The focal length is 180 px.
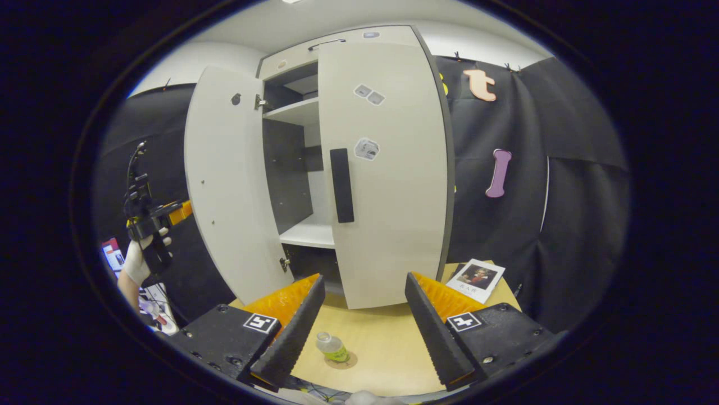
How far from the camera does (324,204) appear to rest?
2.226ft

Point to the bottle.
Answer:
(333, 347)

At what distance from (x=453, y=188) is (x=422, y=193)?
0.07 meters

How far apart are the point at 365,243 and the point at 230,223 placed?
0.32 metres

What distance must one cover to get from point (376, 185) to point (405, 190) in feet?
0.20

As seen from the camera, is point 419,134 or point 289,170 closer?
point 419,134

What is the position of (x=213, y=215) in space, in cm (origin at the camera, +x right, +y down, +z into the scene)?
(-31.2, 1.9, 28.6)

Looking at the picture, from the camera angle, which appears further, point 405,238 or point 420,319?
point 405,238

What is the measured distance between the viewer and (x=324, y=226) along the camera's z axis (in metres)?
0.57

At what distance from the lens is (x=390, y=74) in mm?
276

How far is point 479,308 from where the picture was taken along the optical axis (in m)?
0.07

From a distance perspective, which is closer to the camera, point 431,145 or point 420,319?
point 420,319

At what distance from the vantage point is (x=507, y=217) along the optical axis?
2.512 ft

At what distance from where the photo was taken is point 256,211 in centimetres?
42.4

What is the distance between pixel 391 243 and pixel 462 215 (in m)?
0.67

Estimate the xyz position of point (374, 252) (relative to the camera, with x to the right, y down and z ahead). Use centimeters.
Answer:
(3.2, 11.8, 39.5)

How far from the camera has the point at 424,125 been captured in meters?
0.31

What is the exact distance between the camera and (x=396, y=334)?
43.0 cm
